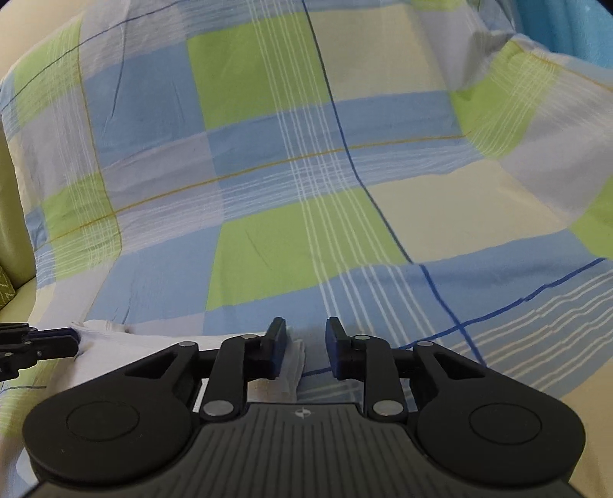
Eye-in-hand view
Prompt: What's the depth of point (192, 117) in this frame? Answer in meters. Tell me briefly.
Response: 0.335 m.

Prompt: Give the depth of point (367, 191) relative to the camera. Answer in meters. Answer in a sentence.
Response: It's roughly 0.316 m from the lens.

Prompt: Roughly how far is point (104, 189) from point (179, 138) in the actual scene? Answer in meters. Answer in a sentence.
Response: It comes to 0.143 m.

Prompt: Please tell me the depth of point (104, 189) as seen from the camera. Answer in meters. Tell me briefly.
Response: Maybe 0.343 m.

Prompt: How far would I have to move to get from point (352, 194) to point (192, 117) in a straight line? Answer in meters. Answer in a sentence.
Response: My estimate is 0.238 m.

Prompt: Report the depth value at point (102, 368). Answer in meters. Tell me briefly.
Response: Maybe 0.160 m.

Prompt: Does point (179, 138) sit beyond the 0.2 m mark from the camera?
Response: Yes.

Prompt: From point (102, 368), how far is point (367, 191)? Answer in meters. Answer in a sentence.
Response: I get 0.313 m.

